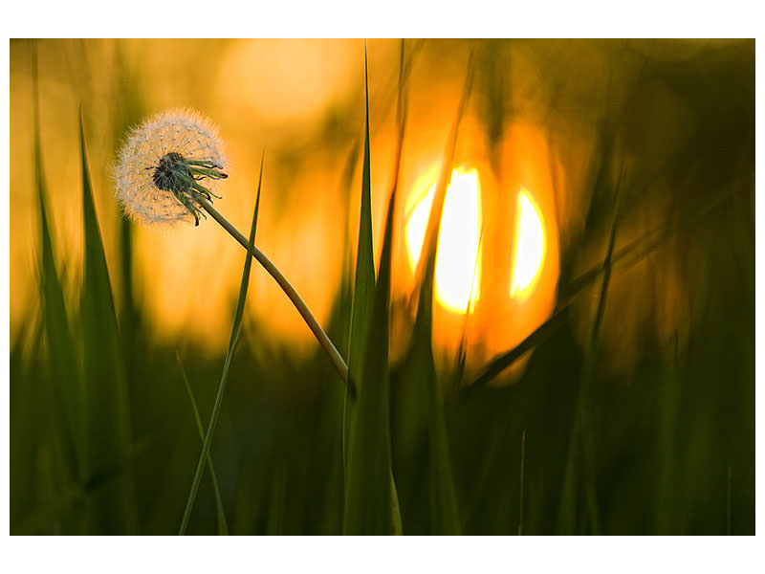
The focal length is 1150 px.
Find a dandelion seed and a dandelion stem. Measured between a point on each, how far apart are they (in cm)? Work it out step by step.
Dandelion seed: pixel (169, 167), depth ≈ 39.8 cm
Dandelion stem: pixel (287, 291), depth ≈ 39.3 cm
Gap in the image plane ≈ 6.0 cm
Depth gap = 39.8 - 39.3 = 0.5 cm
Straight-line distance = sqrt(gap in the image plane^2 + depth gap^2) = sqrt(6.0^2 + 0.5^2) = 6.0 cm
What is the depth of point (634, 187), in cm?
43.5
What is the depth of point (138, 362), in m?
0.428
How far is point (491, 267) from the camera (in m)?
0.430
